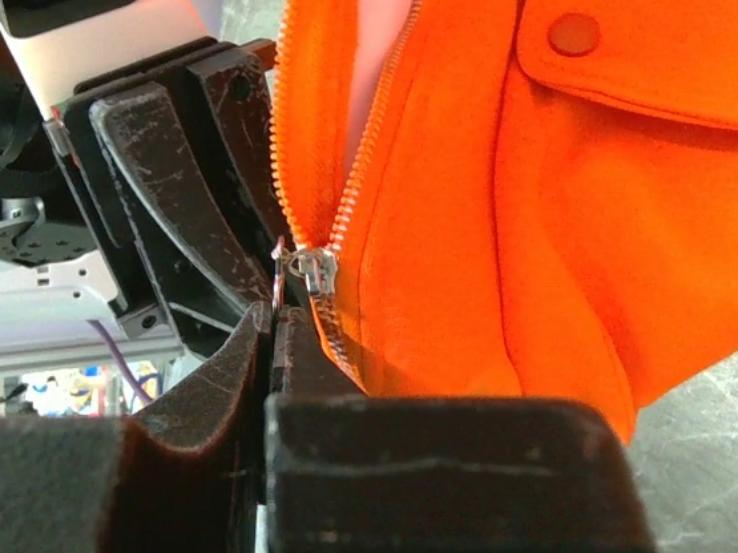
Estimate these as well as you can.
**Would you mind estimating how wide the round snap at column 575, row 35 is? Report lengths in cm.**
Approx. 1.3 cm

**For this image, determine the depth of the round snap at column 575, row 35. Report lengths in cm.**
Approx. 15.7 cm

